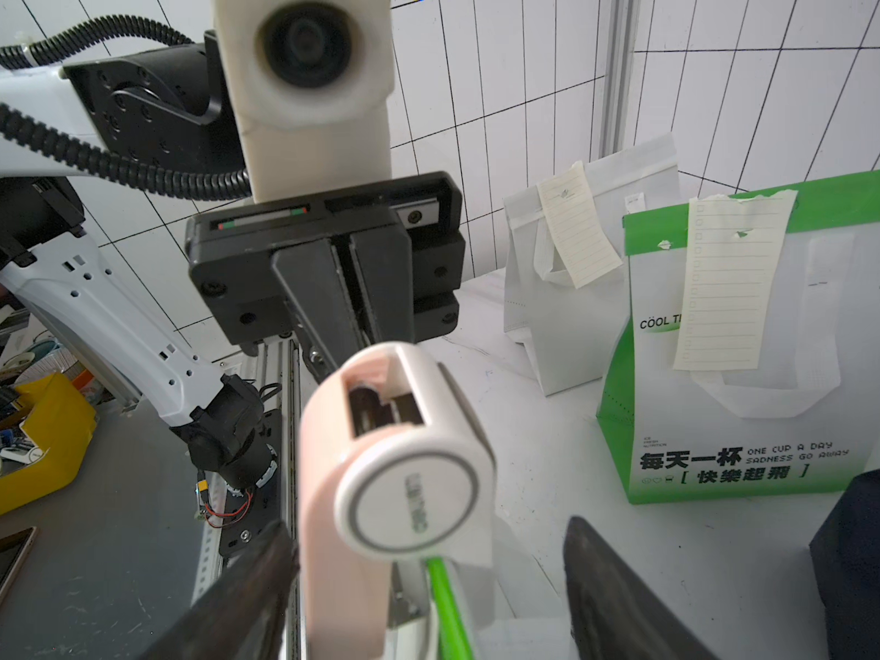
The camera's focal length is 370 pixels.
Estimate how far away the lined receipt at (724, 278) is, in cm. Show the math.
Real span ≈ 6.7 cm
Endpoints: (685, 275), (771, 283)
Span in the image = √((771 − 685)² + (283 − 275)²) = 86 px
Depth = focal length × real span / span in the image = 370 × 6.7 / 86 = 28.8 cm
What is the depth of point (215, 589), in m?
0.070
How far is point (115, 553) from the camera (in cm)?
46.3
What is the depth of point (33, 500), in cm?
55.3
